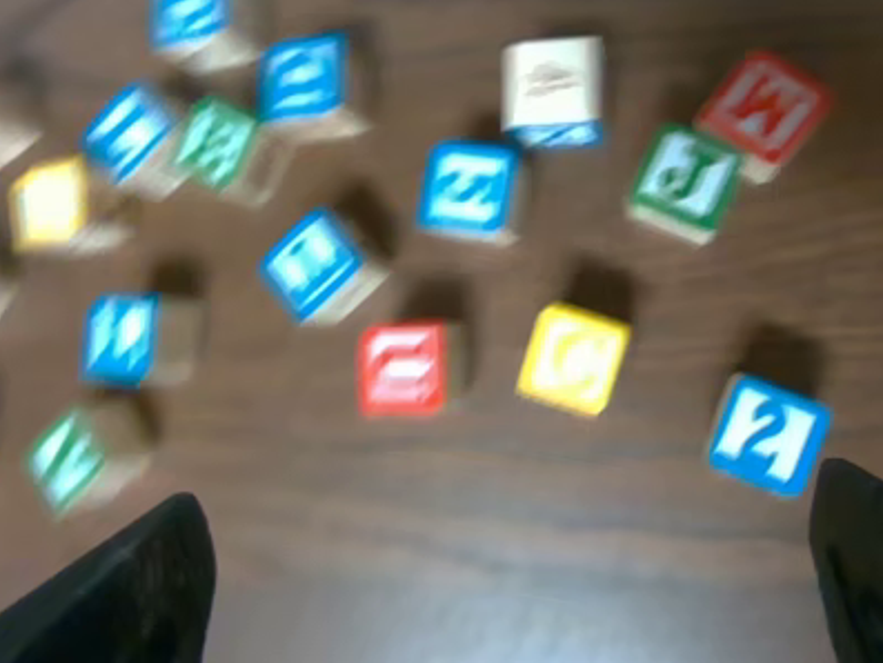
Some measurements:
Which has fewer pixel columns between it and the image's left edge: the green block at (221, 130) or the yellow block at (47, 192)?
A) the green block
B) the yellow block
B
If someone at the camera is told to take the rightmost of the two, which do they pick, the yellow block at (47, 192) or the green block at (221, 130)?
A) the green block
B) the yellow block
A
